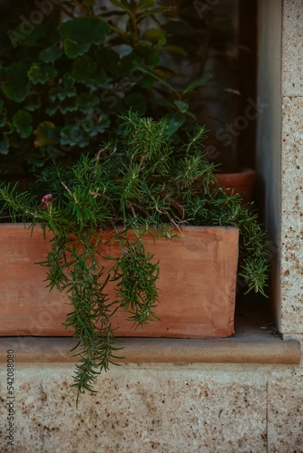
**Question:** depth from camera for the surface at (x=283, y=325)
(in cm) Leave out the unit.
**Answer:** 157.7

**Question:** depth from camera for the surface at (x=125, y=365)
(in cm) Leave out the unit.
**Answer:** 157.4

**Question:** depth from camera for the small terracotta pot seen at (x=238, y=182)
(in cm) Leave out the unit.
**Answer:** 175.5

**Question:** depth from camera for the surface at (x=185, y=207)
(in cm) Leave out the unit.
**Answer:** 156.9

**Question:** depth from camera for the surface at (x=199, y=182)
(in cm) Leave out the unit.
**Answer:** 157.7

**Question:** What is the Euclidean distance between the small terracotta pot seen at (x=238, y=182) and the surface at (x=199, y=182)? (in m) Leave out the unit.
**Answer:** 0.199

